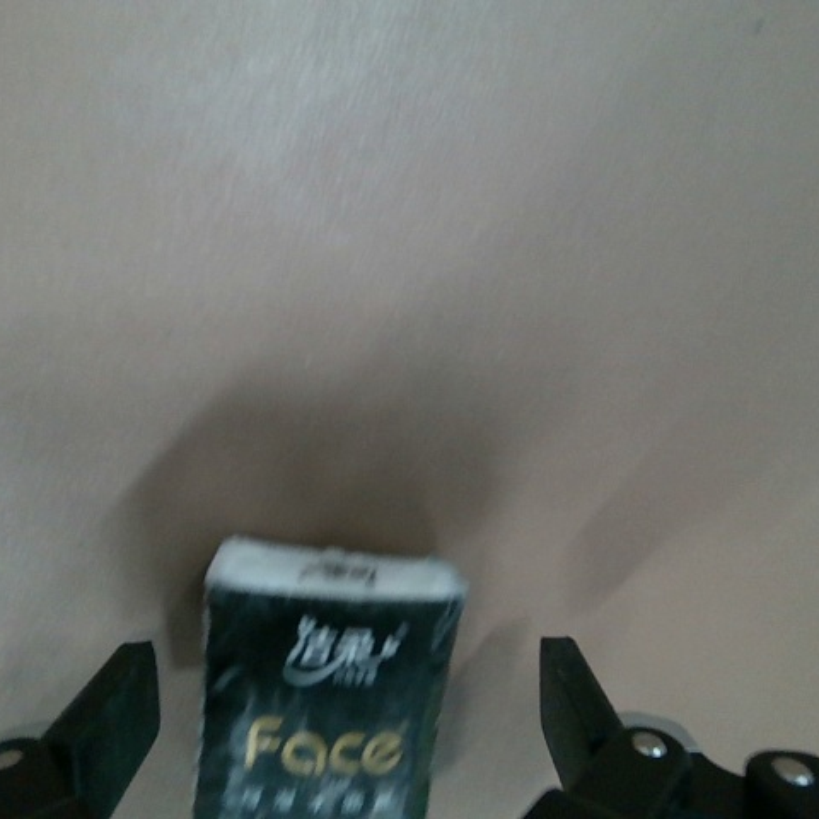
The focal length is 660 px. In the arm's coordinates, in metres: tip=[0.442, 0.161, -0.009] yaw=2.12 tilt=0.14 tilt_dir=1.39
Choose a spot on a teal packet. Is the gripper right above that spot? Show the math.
Teal packet: at (330, 640)
Spot straight below the gripper: (349, 652)
Offset right in the image ≈ -0.004 m
Offset up in the image ≈ 0.021 m
Image right, in the arm's axes = (cos(yaw), sin(yaw)) = (cos(2.12), sin(2.12)) = (-0.522, 0.853)
Image up, in the arm's axes = (-sin(yaw), cos(yaw)) = (-0.853, -0.522)
Move = offset right × image right + offset up × image up = -0.004 × (-0.522, 0.853) + 0.021 × (-0.853, -0.522) = (-0.016, -0.014) m
Target = tip + move = (0.442, 0.161) + (-0.016, -0.014) = (0.426, 0.147) m
Length of the move = √((-0.016)² + (-0.014)²) = 0.021 m
Lined up (within 0.02 m)? 0.021 ≥ 0.02, so no
